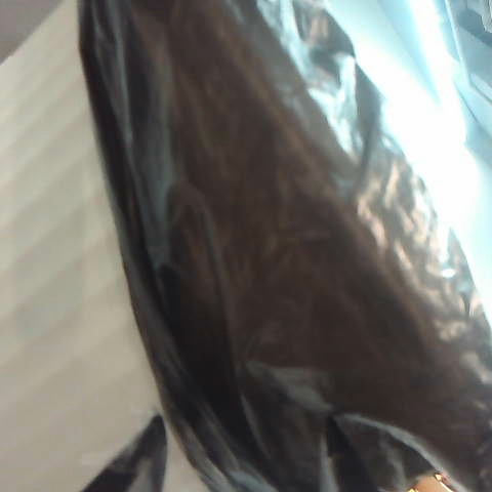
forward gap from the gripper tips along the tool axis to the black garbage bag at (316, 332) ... 7 mm
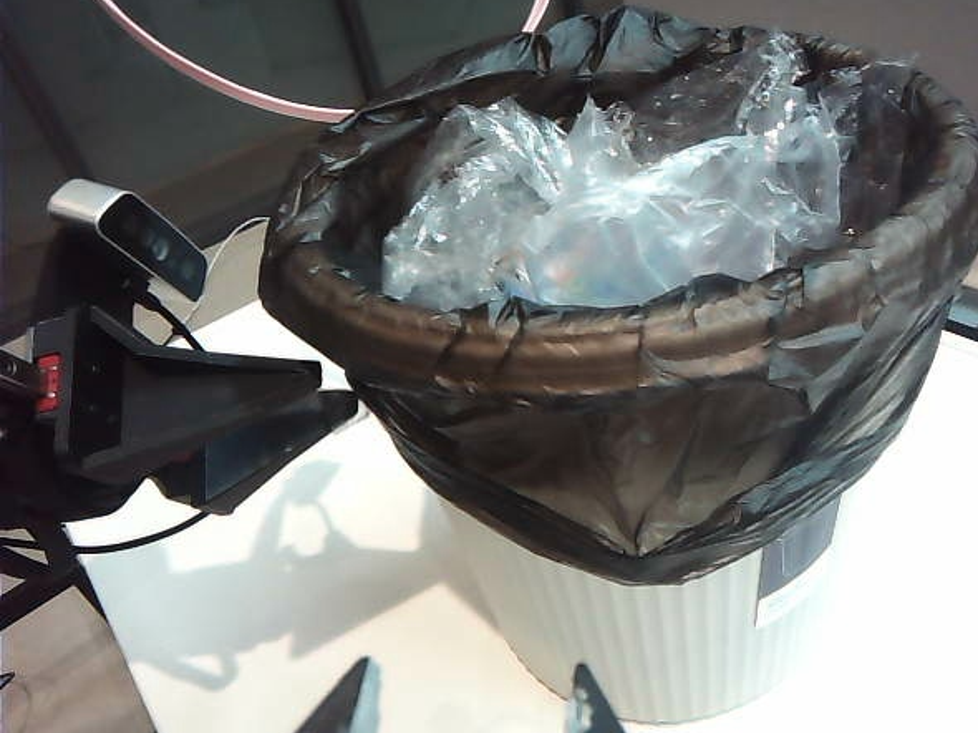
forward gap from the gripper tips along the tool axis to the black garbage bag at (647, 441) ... 105 mm
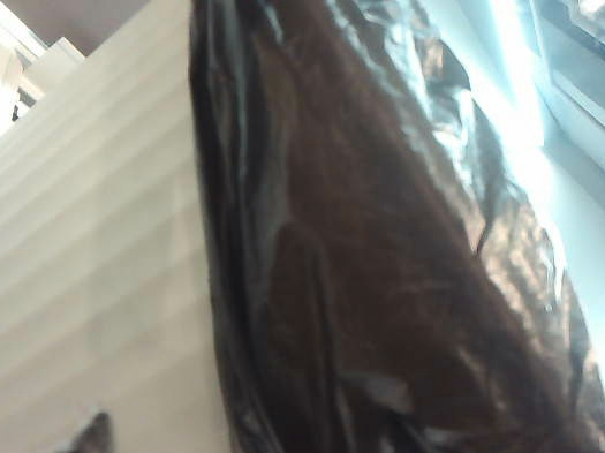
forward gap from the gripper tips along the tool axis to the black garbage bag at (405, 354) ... 6 mm
